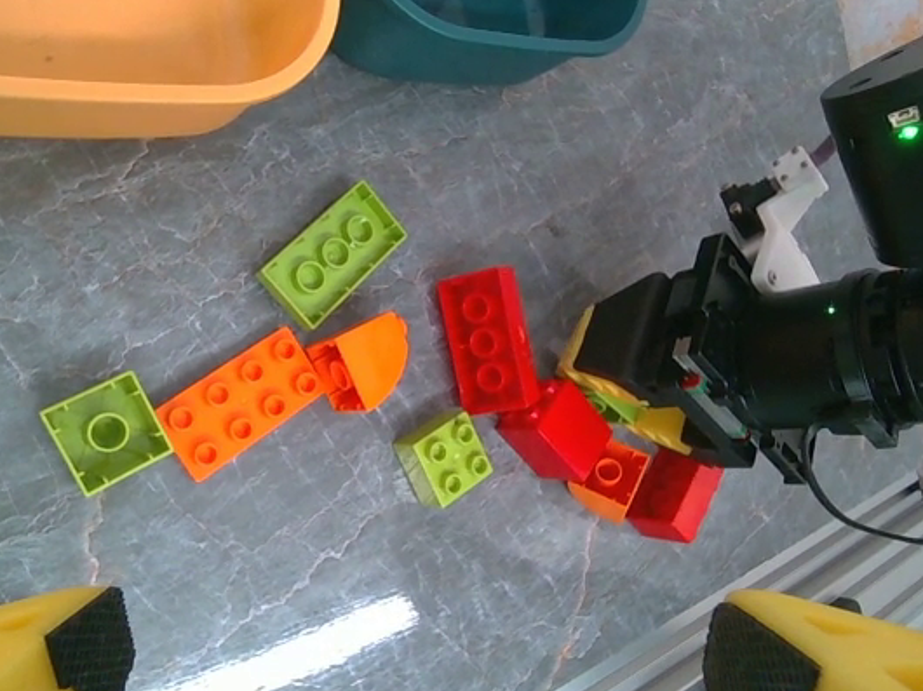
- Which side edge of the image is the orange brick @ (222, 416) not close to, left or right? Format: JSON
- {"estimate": "right"}
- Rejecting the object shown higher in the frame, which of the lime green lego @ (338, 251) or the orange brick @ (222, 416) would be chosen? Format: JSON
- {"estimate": "the orange brick"}
